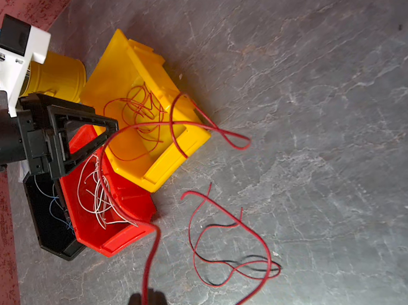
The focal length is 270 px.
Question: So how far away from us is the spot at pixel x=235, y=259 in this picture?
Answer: Its depth is about 34.9 cm.

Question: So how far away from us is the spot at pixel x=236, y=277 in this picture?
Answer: Its depth is about 34.8 cm.

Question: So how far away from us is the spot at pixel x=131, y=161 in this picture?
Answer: Its depth is about 37.3 cm.

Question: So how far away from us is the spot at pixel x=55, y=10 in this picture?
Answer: Its depth is about 58.0 cm.

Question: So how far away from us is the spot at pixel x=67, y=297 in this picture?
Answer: Its depth is about 53.3 cm.

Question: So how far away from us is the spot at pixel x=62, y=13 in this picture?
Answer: Its depth is about 55.2 cm.

